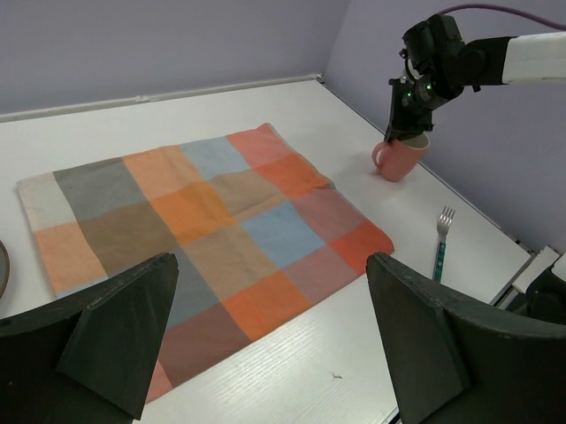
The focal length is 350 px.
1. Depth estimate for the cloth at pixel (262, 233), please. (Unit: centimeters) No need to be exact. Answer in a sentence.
The cloth at pixel (262, 233) has a depth from the camera of 55 centimeters.
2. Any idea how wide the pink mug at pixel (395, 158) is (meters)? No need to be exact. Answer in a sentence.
From the image, the width of the pink mug at pixel (395, 158) is estimated at 0.09 meters.
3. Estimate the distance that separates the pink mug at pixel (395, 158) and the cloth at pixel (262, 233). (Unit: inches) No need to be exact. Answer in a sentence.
The pink mug at pixel (395, 158) and the cloth at pixel (262, 233) are 13 inches apart.
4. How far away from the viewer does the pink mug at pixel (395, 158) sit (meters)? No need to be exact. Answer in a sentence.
The camera sees the pink mug at pixel (395, 158) at a depth of 0.69 meters.
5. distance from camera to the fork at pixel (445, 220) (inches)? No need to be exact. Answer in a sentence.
The fork at pixel (445, 220) is at a depth of 27 inches.
